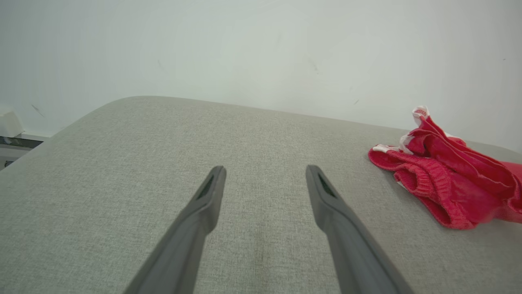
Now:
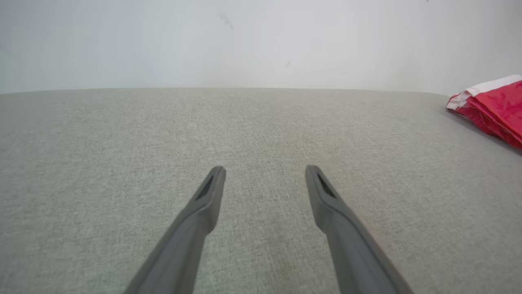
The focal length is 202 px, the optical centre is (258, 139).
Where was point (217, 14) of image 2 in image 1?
[305, 57]
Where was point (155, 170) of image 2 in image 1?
[270, 158]
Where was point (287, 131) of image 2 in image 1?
[353, 153]
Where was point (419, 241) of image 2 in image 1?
[438, 240]
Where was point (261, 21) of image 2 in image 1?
[339, 65]
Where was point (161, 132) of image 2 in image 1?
[270, 138]
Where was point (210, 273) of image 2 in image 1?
[304, 214]
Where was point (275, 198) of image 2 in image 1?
[342, 189]
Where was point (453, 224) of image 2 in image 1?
[470, 239]
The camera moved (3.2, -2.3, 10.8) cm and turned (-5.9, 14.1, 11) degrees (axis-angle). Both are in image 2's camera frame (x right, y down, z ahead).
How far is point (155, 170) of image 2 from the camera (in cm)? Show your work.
In image 1: (270, 158)
Lens distortion: small
Without the rotation = (270, 158) rotated by (5.9, -14.1, -11) degrees = (222, 139)
Parallax in x = 222 - 155 = 67 px
Pixels from centre = 222 - 258 = -36 px
Depth = (focal length * move right - pixels from centre * move ahead) / parallax = (202 * 3.2 - (-36) * 10.8) / 67 = (646.4 - (-388.8)) / 67 = 1035.2 / 67 = 15.5 cm
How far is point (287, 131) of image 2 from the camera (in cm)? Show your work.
In image 1: (353, 153)
Lens distortion: small
Without the rotation = (353, 153) rotated by (5.9, -14.1, -11) degrees = (297, 119)
Parallax in y = 119 - 131 = -12 px
Pixels from centre = 119 - 139 = -20 px
Depth = (focal length * move down - pixels from centre * move ahead) / parallax = (202 * (-2.3) - (-20) * 10.8) / (-12) = (-464.6 - (-216)) / (-12) = -248.6 / (-12) = 20.7 cm
